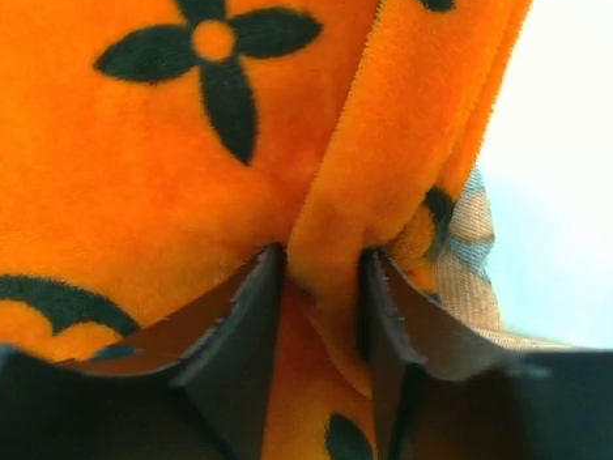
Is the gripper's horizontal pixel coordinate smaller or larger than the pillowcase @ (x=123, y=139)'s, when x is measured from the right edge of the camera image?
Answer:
smaller
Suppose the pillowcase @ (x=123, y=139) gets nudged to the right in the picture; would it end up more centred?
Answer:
yes
